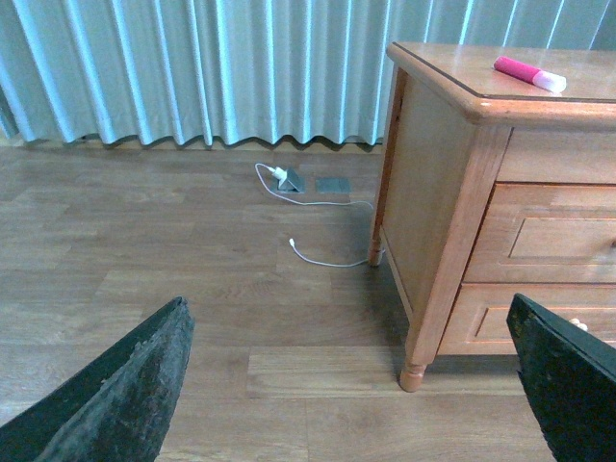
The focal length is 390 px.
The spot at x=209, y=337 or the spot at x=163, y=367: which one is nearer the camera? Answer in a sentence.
Between the spot at x=209, y=337 and the spot at x=163, y=367, the one that comes first in depth is the spot at x=163, y=367.

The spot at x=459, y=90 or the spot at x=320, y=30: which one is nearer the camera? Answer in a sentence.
Between the spot at x=459, y=90 and the spot at x=320, y=30, the one that comes first in depth is the spot at x=459, y=90.

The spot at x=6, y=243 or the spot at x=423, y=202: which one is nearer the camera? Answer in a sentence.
Between the spot at x=6, y=243 and the spot at x=423, y=202, the one that comes first in depth is the spot at x=423, y=202.

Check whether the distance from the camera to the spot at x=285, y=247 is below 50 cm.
no

